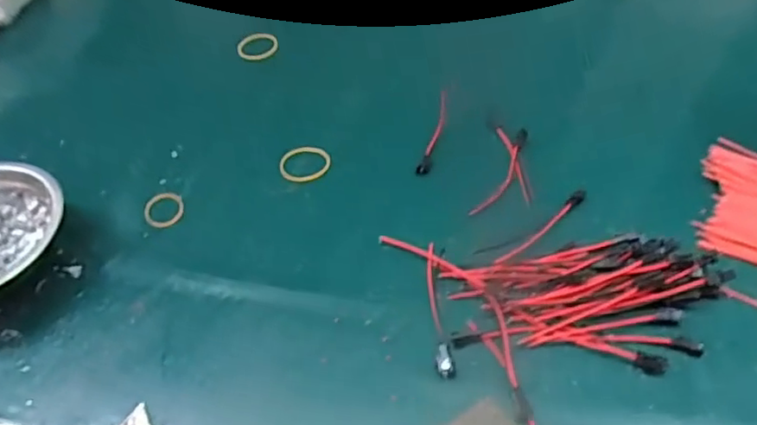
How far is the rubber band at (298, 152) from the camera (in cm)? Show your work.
Edge pixels: (278, 164), (331, 164)
True span: about 4.3 cm
Apparent span = 331 - 278 = 53 px
Focal length: about 610 px
Distance from the camera = focal length * true span / apparent span = 610 * 4.3 / 53 = 49.5 cm
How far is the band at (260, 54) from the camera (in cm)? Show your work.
Edge pixels: (236, 52), (278, 43)
True span: about 4.3 cm
Apparent span = sqrt((278 - 236)^2 + (52 - 43)^2) = 43 px
Distance from the camera = focal length * true span / apparent span = 610 * 4.3 / 43 = 61.0 cm
